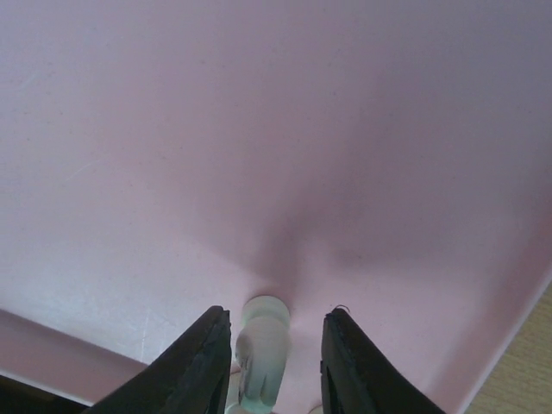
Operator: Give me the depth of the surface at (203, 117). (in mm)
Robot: 104 mm
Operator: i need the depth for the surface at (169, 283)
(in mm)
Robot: 115 mm
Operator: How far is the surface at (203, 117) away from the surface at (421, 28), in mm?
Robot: 70 mm
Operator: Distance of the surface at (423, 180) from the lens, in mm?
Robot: 108 mm
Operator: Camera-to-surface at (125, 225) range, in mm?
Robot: 111 mm
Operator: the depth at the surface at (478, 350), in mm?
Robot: 114 mm
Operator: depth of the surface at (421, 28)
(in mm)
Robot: 98 mm
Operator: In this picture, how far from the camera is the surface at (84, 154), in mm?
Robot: 106 mm
